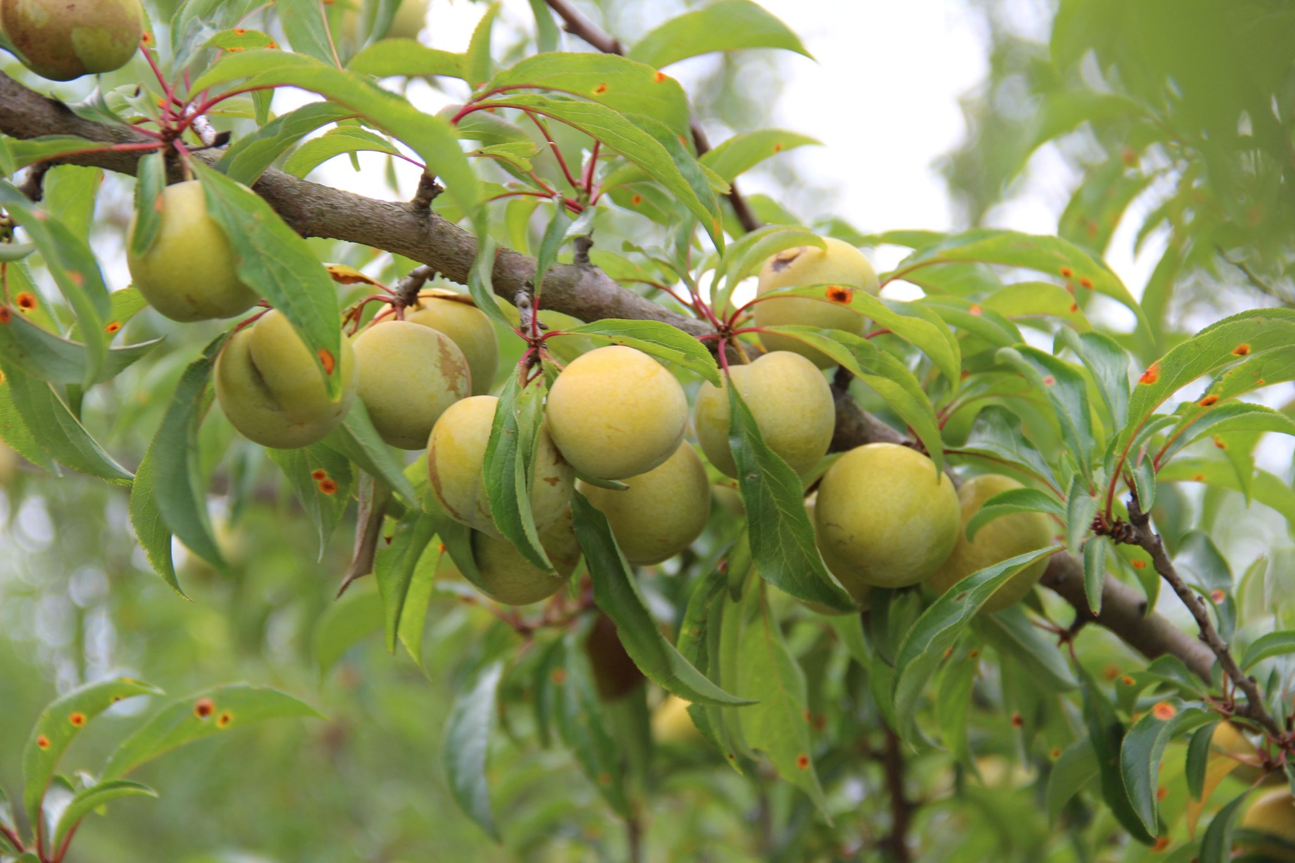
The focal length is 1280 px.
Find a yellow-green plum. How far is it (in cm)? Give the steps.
Position in the image: (470, 458)
Edges: (427, 439), (569, 507)
Size in the image = sqrt((569 - 427)**2 + (507 - 439)**2) = 157 px
Physical size ~ 4.6 cm
Distance = focal length * physical size / size in the image = 1280 * 4.6 / 157 = 37.5 cm
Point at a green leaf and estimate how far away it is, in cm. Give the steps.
Position in the image: (364, 105)
Edges: (224, 56), (475, 175)
Size in the image = sqrt((475 - 224)**2 + (175 - 56)**2) = 278 px
Physical size ~ 7.0 cm
Distance = focal length * physical size / size in the image = 1280 * 7.0 / 278 = 32.2 cm
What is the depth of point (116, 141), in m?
0.35
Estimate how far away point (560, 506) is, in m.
0.38
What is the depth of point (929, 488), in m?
0.41
